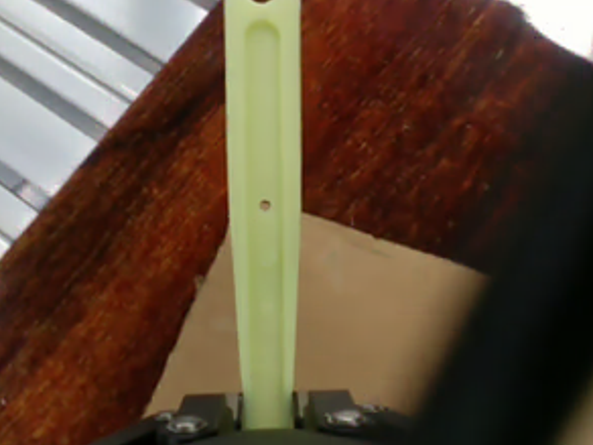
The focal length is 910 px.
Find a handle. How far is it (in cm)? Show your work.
Position in the image: (265, 181)
Edge pixels: (228, 192), (301, 192)
Size in pixels = 301 − 228 = 73 px
Actual size ≈ 1.3 cm
Distance from the camera = focal length × actual size ÷ size in pixels = 910 × 1.3 ÷ 73 = 16.2 cm
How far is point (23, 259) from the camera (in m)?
0.39
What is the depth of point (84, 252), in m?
0.38
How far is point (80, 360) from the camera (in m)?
0.36
